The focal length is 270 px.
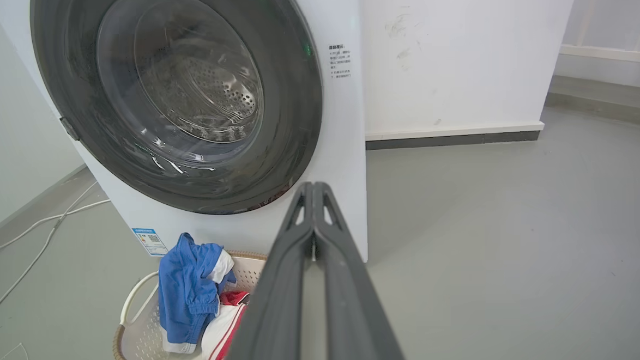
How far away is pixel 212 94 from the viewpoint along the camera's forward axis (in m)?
0.48

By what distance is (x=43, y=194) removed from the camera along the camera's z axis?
41.67 inches

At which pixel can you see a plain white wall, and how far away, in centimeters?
(452,58), 91.6 centimeters

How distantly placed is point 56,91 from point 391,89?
93.1 cm

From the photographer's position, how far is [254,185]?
0.49 metres

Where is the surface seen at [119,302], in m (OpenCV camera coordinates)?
(-0.523, 0.320, 0.668)

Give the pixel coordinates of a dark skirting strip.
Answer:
(452, 139)

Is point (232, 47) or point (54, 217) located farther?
point (54, 217)

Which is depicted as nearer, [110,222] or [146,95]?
[146,95]

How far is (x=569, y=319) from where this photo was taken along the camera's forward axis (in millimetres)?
532

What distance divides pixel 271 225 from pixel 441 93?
78.7cm

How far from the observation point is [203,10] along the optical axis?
365 millimetres

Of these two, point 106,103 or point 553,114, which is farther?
point 553,114

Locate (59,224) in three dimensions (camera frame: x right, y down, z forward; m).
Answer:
(-1.021, 0.177, 0.982)

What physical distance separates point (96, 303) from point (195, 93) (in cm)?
64.0

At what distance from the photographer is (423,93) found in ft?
3.25

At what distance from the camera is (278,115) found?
420 millimetres

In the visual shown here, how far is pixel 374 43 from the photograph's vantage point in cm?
91.0

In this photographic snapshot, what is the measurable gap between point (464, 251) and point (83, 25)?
90.3 cm
